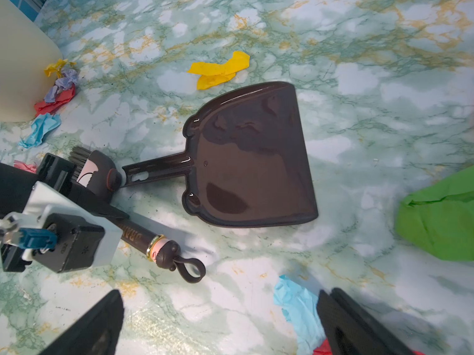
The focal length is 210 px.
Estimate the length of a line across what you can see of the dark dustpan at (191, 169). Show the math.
Physical span ≈ 24.4 cm
Opposite edges: (125, 182), (305, 149)
Span in the image = √((305 - 125)² + (182 - 149)²) = 183 px
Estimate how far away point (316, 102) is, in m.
0.249
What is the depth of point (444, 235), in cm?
16.5
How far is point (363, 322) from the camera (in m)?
0.070
